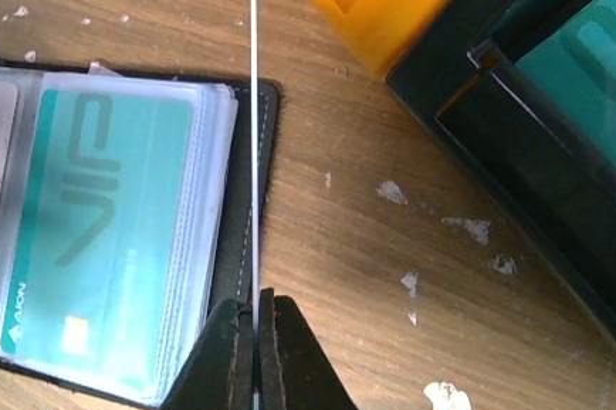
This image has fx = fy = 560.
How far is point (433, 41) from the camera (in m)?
0.118
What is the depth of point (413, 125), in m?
0.162
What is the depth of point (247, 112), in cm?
17.3
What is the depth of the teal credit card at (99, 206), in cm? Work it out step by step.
Real span ≈ 8.5 cm
Edge pixels: (76, 371), (115, 95)
Apparent span = sqrt((115 - 76)^2 + (371 - 95)^2) = 279 px
Distance = focal length * real span / apparent span = 560 * 8.5 / 279 = 17.1 cm
